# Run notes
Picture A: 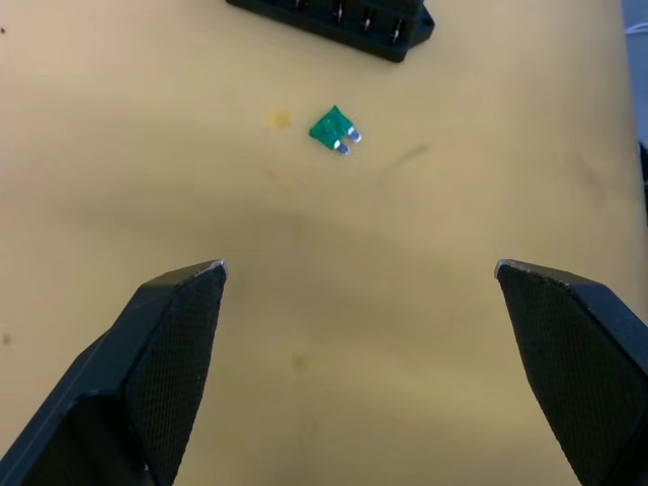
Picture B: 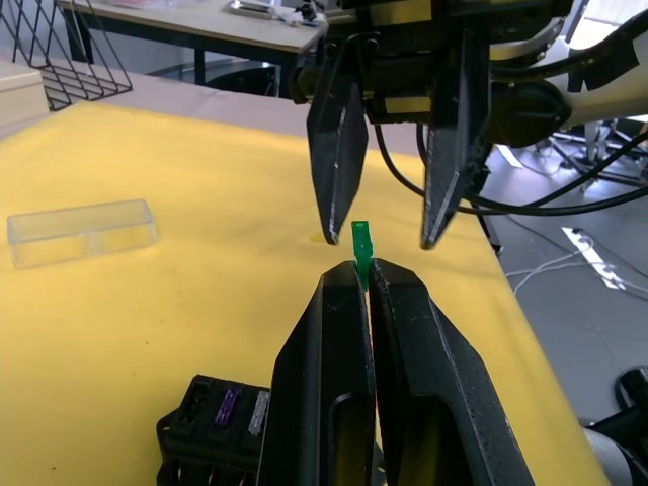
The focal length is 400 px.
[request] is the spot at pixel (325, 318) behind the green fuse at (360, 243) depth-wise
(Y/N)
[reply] N
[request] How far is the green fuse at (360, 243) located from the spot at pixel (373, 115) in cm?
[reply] 8.1 centimeters
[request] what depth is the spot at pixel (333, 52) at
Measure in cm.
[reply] 13.8 centimeters
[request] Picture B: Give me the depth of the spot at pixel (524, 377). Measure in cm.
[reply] 25.6 centimeters
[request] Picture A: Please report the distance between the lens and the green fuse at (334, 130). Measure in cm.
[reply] 18.0 centimeters
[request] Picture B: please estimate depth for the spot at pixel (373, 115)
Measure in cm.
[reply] 15.8 centimeters
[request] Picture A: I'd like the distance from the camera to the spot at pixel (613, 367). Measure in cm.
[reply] 6.2 centimeters
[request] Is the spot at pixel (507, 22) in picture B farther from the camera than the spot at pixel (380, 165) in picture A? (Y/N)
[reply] N
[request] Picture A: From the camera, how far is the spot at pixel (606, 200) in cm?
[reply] 19.1 centimeters
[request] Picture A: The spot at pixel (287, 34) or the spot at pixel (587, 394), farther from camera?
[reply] The spot at pixel (287, 34)
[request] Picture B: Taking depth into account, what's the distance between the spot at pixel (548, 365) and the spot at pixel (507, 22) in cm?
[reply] 23.7 centimeters
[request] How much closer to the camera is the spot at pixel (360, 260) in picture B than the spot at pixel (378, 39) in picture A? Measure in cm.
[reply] 9.8 centimeters
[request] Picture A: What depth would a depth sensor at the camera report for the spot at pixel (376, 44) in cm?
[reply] 19.2 centimeters
